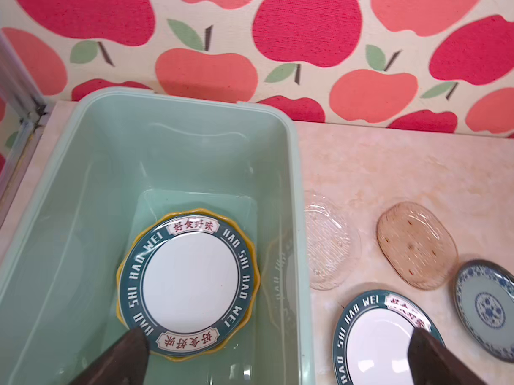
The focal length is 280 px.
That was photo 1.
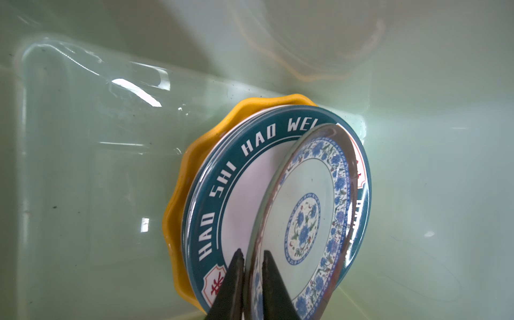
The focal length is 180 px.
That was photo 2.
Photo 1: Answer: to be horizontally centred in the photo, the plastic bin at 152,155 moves right.
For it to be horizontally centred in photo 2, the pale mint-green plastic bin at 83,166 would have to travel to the right.
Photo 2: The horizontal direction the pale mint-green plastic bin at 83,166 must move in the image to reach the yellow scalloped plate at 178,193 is right.
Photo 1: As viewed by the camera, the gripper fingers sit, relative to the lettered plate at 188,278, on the right.
